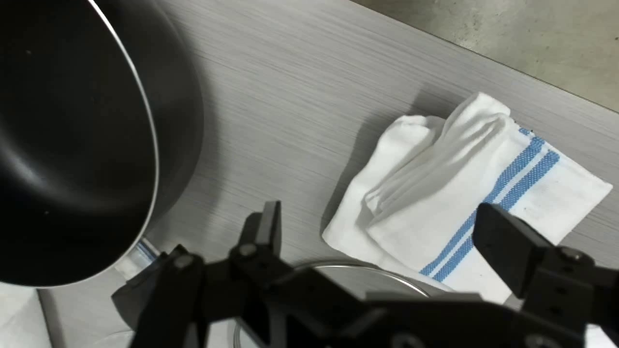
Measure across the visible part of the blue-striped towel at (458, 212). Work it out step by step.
Real size ≈ 14.5 cm
Edge pixels: (415, 271), (522, 128)
Apparent size = √((522 − 415)² + (271 − 128)²) = 179 px
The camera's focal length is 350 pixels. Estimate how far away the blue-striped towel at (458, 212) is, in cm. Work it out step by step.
Distance from the camera = focal length × real size / apparent size = 350 × 14.5 / 179 = 28.4 cm
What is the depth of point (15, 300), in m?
0.375
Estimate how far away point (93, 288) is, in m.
0.405
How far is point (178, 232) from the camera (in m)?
0.359
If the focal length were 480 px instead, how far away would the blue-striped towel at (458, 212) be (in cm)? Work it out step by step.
Distance from the camera = focal length × real size / apparent size = 480 × 14.5 / 179 = 38.9 cm
